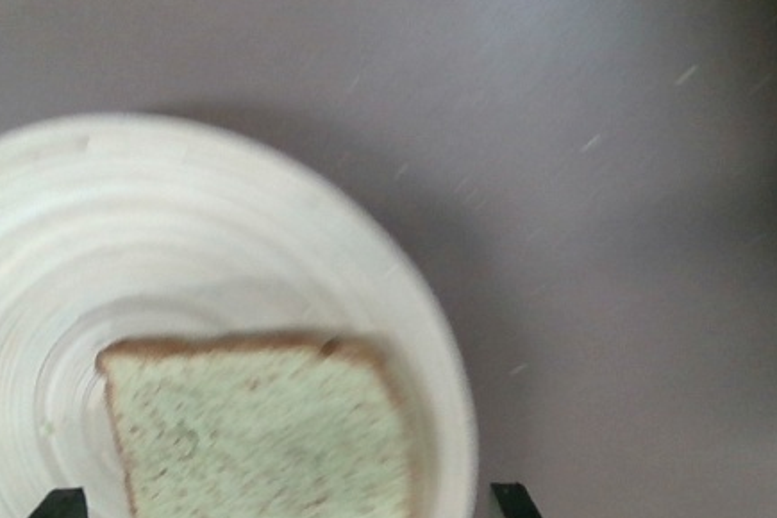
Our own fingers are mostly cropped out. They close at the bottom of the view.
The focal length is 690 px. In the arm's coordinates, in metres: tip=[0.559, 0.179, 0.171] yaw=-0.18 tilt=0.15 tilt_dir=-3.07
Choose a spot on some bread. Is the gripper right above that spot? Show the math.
Bread: pixel (261, 452)
Going straight down, the gripper lands at: (353, 336)
Error right in the image ≈ -0.041 m
Error up in the image ≈ -0.054 m
Image right, in the arm's axes = (cos(yaw), sin(yaw)) = (cos(-0.18), sin(-0.18)) = (0.984, -0.179)
Image up, in the arm's axes = (-sin(yaw), cos(yaw)) = (0.179, 0.984)
Move = error right · image right + error up · image up = -0.041 · (0.984, -0.179) + (-0.054) · (0.179, 0.984) = (-0.050, -0.046) m
New position = tip + move = (0.559, 0.179) + (-0.050, -0.046) = (0.509, 0.133) m
Length of the move = √((-0.050)² + (-0.046)²) = 0.068 m
Lined up (within 0.02 m)? 0.068 ≥ 0.02, so no
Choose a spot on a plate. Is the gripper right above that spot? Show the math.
Plate: pixel (9, 318)
Going straight down, the gripper lands at: (353, 336)
Error right in the image ≈ -0.169 m
Error up in the image ≈ 0.001 m
Image right, in the arm's axes = (cos(yaw), sin(yaw)) = (cos(-0.18), sin(-0.18)) = (0.984, -0.179)
Image up, in the arm's axes = (-sin(yaw), cos(yaw)) = (0.179, 0.984)
Move = error right · image right + error up · image up = -0.169 · (0.984, -0.179) + 0.001 · (0.179, 0.984) = (-0.166, 0.031) m
New position = tip + move = (0.559, 0.179) + (-0.166, 0.031) = (0.393, 0.210) m
Length of the move = √((-0.166)² + 0.031²) = 0.169 m
Lined up (within 0.02 m)? 0.169 ≥ 0.02, so no
